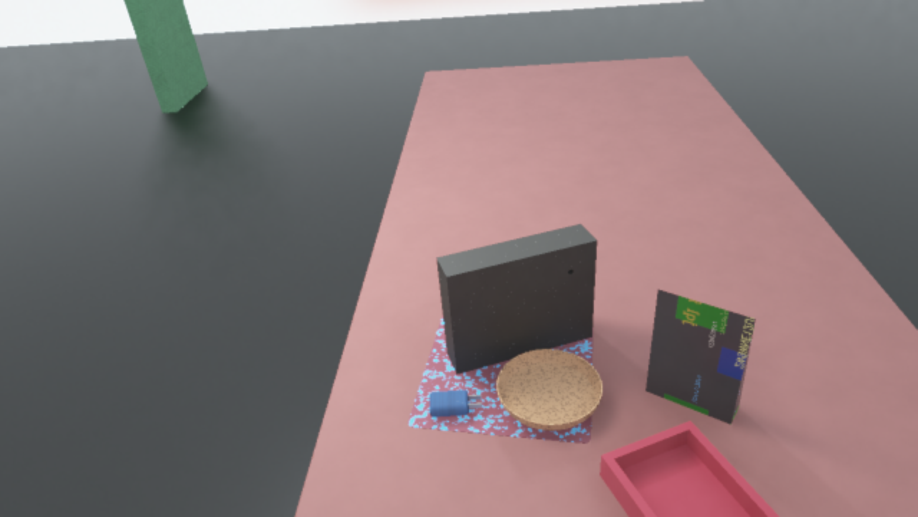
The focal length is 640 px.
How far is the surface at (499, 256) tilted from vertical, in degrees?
Approximately 88 deg.
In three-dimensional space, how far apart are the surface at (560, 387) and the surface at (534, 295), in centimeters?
Approximately 11.1 cm.
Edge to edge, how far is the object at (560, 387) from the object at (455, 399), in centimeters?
Approximately 1.9 cm.
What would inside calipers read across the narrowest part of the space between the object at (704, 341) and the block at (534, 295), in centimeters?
Approximately 9.6 cm.
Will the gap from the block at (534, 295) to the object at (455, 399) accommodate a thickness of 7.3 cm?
Nope.
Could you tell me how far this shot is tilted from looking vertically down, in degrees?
Approximately 56 deg.
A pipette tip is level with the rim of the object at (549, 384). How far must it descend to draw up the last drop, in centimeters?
Approximately 1.6 cm.
